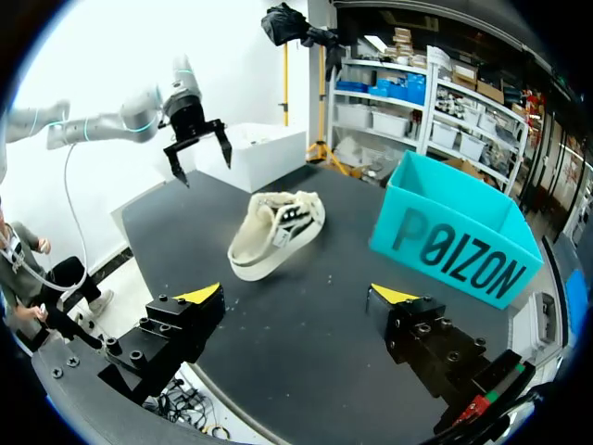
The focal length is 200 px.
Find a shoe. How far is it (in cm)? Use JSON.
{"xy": [283, 222], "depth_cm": 34.6}
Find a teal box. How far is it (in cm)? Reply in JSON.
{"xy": [446, 224], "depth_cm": 26.4}
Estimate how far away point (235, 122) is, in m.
1.639
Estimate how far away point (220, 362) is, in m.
0.215
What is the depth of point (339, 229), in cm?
45.2
